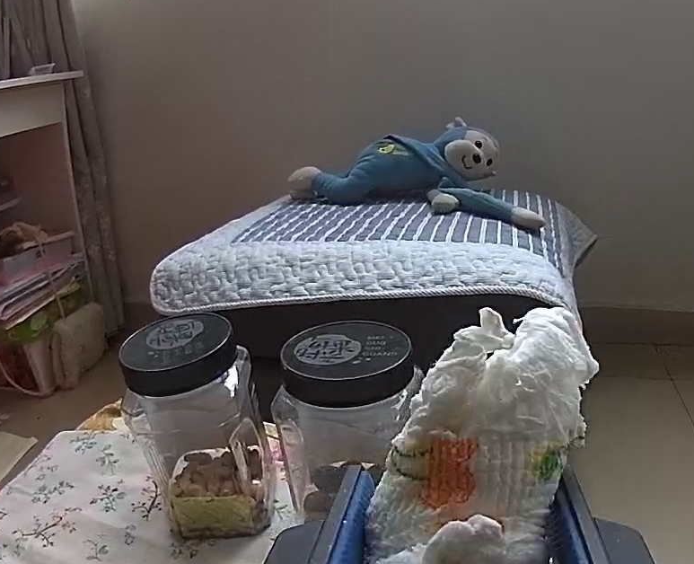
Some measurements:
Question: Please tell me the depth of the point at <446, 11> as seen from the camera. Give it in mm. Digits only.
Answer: 1067

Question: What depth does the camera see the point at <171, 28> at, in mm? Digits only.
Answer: 1222

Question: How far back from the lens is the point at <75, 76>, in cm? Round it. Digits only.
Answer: 119

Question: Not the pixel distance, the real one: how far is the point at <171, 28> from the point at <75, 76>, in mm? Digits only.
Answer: 259

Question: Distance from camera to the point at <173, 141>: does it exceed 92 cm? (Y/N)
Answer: Y.

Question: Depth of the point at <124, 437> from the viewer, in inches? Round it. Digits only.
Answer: 21

